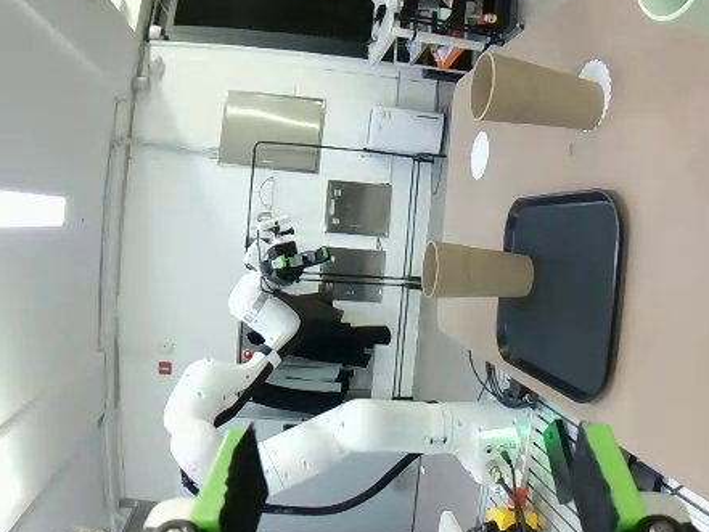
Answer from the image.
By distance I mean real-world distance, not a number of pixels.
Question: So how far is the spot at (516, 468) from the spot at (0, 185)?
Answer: Approx. 2.73 meters

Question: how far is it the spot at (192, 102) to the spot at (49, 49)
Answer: Approx. 1.77 meters

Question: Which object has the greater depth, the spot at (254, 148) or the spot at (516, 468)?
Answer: The spot at (254, 148)

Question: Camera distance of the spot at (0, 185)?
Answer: Approx. 2.56 meters

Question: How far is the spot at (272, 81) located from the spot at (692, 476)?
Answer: Approx. 4.61 meters

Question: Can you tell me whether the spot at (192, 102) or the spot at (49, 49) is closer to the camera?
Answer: The spot at (49, 49)

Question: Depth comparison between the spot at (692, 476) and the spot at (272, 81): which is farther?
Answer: The spot at (272, 81)

